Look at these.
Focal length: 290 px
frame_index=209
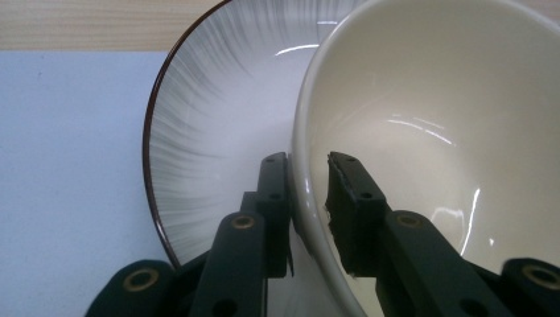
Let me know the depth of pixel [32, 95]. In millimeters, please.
124 millimeters
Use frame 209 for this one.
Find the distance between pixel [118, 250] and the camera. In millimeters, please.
110 millimeters
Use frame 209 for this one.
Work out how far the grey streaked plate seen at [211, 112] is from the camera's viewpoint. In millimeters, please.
126 millimeters
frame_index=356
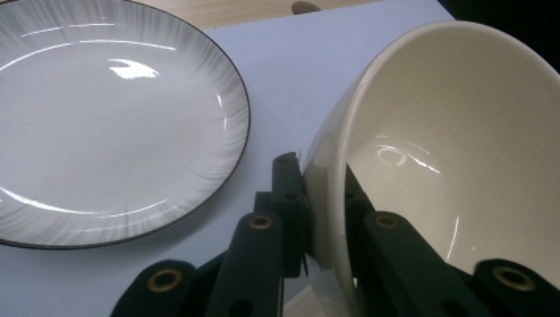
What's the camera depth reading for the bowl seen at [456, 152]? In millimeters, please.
138 millimeters
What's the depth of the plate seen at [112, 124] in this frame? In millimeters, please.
191 millimeters
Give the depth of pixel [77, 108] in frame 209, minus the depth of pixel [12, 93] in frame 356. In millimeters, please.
-50 millimeters
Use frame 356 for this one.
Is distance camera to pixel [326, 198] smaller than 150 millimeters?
Yes
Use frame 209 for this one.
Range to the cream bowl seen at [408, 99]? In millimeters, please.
133 millimeters
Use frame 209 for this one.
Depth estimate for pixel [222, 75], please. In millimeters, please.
130 millimeters
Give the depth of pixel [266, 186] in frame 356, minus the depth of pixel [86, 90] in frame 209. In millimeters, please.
80 millimeters
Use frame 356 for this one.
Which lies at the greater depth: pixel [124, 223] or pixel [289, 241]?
Pixel [124, 223]
